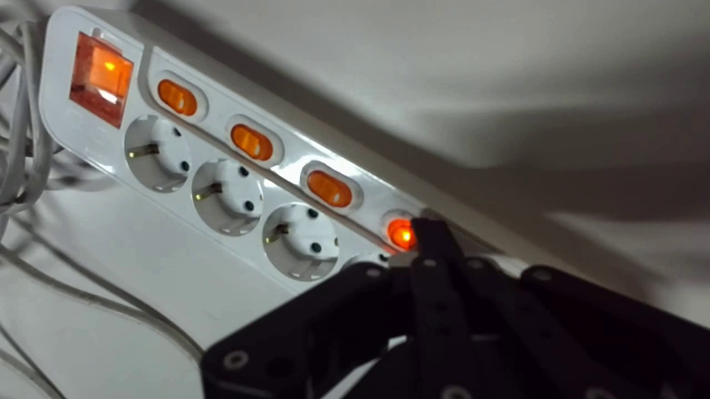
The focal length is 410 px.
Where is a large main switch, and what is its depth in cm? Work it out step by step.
Position in the image: (102, 80)
Endpoints: (93, 114), (107, 44)
Apparent size = √((107 − 93)² + (114 − 44)²) = 71 px
True size ≈ 3.4 cm
Depth = focal length × true size ÷ apparent size = 410 × 3.4 ÷ 71 = 19.6 cm
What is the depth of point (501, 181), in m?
0.192
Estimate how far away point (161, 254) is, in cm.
27.2
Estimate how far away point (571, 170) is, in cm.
18.2
